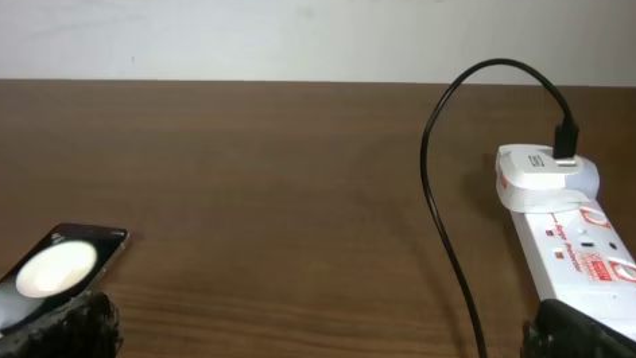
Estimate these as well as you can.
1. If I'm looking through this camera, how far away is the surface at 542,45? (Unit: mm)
558 millimeters
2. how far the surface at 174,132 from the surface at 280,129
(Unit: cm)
13 centimeters
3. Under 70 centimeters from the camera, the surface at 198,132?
yes
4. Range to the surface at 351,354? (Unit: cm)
28 centimeters
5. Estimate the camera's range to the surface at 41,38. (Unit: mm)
653 millimeters
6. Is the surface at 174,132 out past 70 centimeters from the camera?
no
